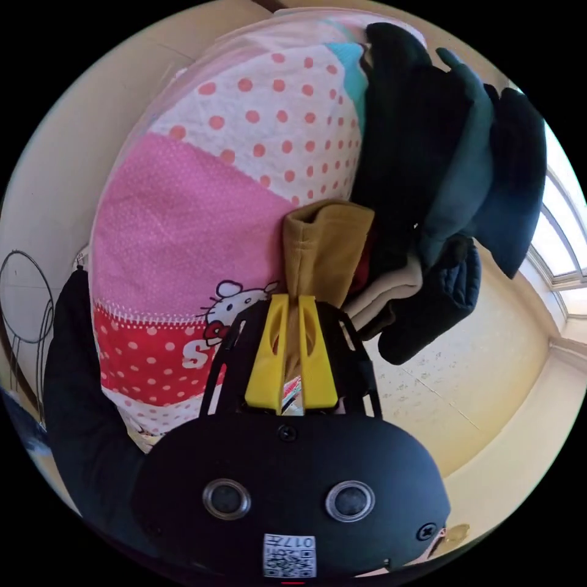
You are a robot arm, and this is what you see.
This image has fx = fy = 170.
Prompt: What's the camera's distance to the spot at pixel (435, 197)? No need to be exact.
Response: The camera is 15 cm from the spot at pixel (435, 197).

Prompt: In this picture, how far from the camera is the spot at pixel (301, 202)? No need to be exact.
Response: The depth is 14 cm.

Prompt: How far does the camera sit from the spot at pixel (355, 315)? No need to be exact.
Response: It's 29 cm away.

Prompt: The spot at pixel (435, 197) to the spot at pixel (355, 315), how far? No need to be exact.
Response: Around 22 cm, point to point.

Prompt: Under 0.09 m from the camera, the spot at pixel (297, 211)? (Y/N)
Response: N

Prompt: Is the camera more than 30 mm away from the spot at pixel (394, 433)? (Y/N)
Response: Y

